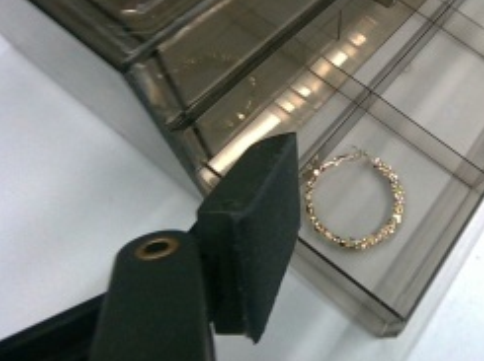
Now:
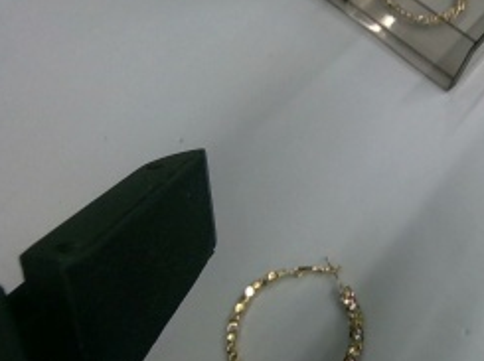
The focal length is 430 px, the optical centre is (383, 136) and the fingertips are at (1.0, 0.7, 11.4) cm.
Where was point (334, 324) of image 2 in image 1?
out of view
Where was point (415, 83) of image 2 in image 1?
[344, 329]
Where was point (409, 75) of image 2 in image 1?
[338, 320]
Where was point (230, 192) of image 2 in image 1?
out of view
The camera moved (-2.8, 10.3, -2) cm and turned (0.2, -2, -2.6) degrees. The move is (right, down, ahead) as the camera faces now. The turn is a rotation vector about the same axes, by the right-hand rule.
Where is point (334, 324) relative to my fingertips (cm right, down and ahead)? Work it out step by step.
In image 1: out of view, so can't triangulate
Depth ≈ 14.7 cm
Right of the camera = (x - centre x) · depth / focal length = (334 - 383) · 14.7 / 430 = -1.7 cm
Down from the camera = (y - centre y) · depth / focal length = (324 - 136) · 14.7 / 430 = 6.4 cm
From the fingertips = (right, down, depth) - fingertips = (-1.7, 6.4, 14.7) - (1.0, 0.7, 11.4) = (-2.7, 5.7, 3.3) cm
Between the fingers? no
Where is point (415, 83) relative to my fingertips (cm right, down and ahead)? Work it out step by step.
In image 1: (344, 329)
Lens distortion: small
Corrected for the turn = (344, 329) rotated by (-0.2, 2, 2.6) degrees = (350, 329)
Shift in y = 329 - 83 = 246 px
Pixels from centre = 329 - 136 = 193 px
Depth = (focal length · move down - pixels from centre · move ahead) / shift = (430 · 10.3 - 193 · (-2)) / 246 = (4429 - (-386)) / 246 = 4815 / 246 = 19.6 cm
Right of the camera = (x - centre x) · depth / focal length = (415 - 383) · 19.6 / 430 = 1.5 cm
Down from the camera = (y - centre y) · depth / focal length = (83 - 136) · 19.6 / 430 = -2.4 cm
From the fingertips = (right, down, depth) - fingertips = (1.5, -2.4, 19.6) - (1.0, 0.7, 11.4) = (0.5, -3.1, 8.2) cm
Between the fingers? no
